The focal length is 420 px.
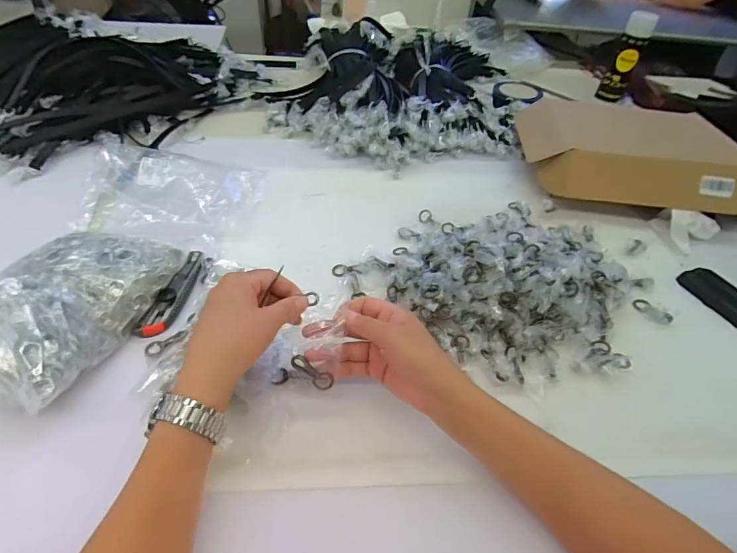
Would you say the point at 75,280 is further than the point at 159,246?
No

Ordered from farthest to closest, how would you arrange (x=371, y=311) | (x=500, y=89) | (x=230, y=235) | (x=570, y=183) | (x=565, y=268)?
(x=500, y=89) → (x=570, y=183) → (x=230, y=235) → (x=565, y=268) → (x=371, y=311)

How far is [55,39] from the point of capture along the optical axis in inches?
41.64

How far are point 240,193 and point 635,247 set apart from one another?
0.629 metres

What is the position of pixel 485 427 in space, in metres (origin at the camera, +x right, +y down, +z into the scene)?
(0.103, 0.133, 0.363)

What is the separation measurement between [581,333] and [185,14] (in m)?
1.706

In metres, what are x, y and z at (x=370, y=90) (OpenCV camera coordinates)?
(0.005, -0.368, 0.855)

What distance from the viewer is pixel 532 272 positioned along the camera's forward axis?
0.517m

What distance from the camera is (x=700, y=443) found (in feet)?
2.122

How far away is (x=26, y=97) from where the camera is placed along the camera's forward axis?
0.828 m

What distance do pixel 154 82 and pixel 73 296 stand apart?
0.600 m

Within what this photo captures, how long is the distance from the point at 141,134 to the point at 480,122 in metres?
0.671

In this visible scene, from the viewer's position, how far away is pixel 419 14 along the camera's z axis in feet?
4.681

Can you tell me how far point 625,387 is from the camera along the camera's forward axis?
0.466m

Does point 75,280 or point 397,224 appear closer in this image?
point 75,280

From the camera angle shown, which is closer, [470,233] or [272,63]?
[470,233]

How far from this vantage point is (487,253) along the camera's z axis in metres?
0.515

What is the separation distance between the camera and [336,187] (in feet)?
2.512

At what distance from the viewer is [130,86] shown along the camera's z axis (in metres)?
0.860

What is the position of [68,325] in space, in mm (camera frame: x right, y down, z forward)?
(-313, 52, 438)

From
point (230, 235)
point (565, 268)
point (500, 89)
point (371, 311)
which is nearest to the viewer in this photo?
point (371, 311)

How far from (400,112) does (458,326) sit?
0.477 meters

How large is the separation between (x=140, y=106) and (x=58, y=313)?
0.585 m
